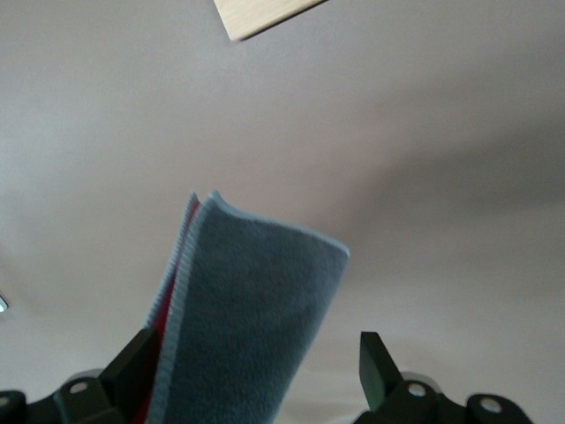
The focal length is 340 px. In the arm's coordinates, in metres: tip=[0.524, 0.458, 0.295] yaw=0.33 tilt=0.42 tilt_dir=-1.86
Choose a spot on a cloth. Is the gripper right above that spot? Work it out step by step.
Cloth: at (250, 284)
Where the gripper would land: (279, 294)
Gap right in the image ~ -0.015 m
Gap up in the image ~ 0.009 m
Image right, in the arm's axes = (cos(yaw), sin(yaw)) = (cos(0.33), sin(0.33)) = (0.946, 0.324)
Image up, in the arm's axes = (-sin(yaw), cos(yaw)) = (-0.324, 0.946)
Move = gap right * image right + gap up * image up = -0.015 * (0.946, 0.324) + 0.009 * (-0.324, 0.946) = (-0.017, 0.004) m
New position = tip + move = (0.524, 0.458) + (-0.017, 0.004) = (0.507, 0.462) m
Distance to move = sqrt((-0.017)**2 + 0.004**2) = 0.017 m
Lined up (within 0.02 m)? 0.017 < 0.02, so yes
